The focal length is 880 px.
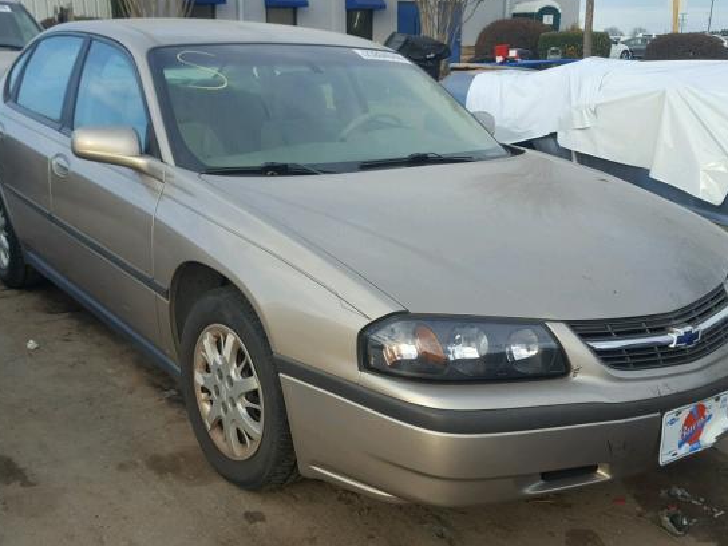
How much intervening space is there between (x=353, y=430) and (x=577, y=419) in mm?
608

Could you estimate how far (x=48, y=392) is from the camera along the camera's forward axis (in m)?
3.85

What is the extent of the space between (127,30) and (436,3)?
68.5 feet

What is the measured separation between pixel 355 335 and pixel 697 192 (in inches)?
135

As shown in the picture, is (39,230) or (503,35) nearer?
(39,230)

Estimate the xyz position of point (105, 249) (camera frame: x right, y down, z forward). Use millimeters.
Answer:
(-1076, -97, 3662)

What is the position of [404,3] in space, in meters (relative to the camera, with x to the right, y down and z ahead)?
(1.32, -8.71, 28.58)

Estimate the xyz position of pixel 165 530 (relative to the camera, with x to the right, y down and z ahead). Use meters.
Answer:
(-0.64, 0.83, 2.82)

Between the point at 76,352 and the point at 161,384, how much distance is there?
0.62m

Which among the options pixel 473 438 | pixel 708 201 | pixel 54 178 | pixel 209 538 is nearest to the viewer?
pixel 473 438

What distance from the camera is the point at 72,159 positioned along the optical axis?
3909 millimetres

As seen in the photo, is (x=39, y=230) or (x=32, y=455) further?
(x=39, y=230)

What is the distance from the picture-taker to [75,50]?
4302 mm

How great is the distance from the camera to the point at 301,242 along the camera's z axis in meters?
2.64

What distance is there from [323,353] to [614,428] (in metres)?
0.83

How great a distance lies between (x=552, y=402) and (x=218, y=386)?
1193 millimetres

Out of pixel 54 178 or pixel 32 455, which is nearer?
pixel 32 455

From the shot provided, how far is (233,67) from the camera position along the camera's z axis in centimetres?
366

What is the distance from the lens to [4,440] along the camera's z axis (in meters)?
3.41

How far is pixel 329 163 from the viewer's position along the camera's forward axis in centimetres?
338

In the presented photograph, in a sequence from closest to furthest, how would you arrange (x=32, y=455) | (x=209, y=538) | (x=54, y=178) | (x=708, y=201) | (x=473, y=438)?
(x=473, y=438)
(x=209, y=538)
(x=32, y=455)
(x=54, y=178)
(x=708, y=201)

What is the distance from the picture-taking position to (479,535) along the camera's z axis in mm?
2835

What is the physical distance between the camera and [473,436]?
7.52 feet
